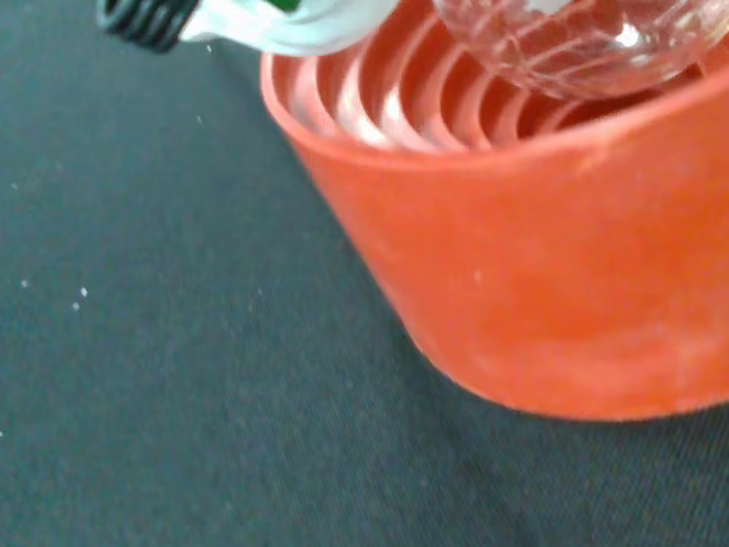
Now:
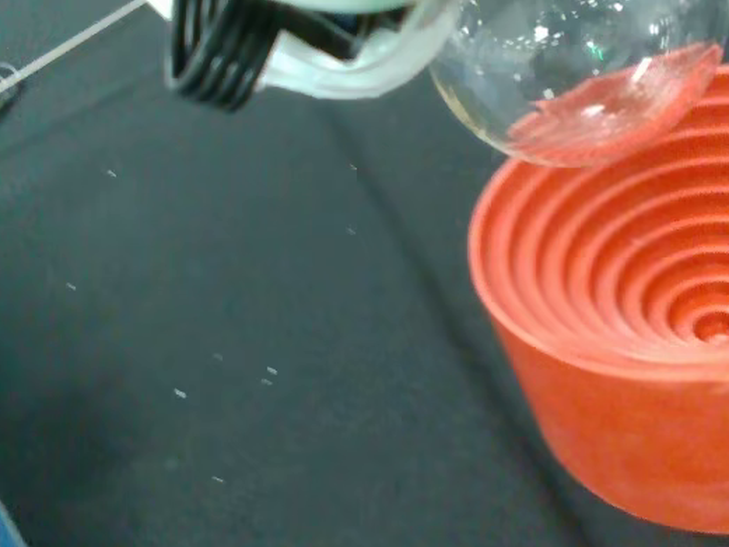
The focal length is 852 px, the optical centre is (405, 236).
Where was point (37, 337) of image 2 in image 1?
out of view
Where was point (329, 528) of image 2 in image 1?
[125, 479]
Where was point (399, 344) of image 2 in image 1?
[242, 242]
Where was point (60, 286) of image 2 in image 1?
out of view
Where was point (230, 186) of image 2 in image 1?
[72, 96]
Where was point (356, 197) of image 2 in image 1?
[212, 86]
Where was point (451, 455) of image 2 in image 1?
[291, 368]
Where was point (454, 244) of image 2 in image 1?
hidden
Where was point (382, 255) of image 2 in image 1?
[235, 144]
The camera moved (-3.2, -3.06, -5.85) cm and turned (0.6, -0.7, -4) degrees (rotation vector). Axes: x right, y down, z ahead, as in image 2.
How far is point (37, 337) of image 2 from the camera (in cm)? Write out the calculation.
Same point in image 1: out of view, so can't triangulate
Estimated depth ≈ 31.4 cm
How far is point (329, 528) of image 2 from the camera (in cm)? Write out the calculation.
Same point in image 1: (125, 479)
Lens distortion: small
Corrected for the turn = (125, 479) rotated by (-0.6, 0.7, 4) degrees = (119, 468)
Parallax in x = 119 − 329 = -210 px
Pixels from centre = 119 − 405 = -286 px
Depth = (focal length × move right − pixels from centre × move ahead) ÷ parallax = (852 × (-3.2) − (-286) × (-5.85)) ÷ (-210) = (-2726.4 − 1673.1) ÷ (-210) = -4399.5 ÷ (-210) = 20.9 cm
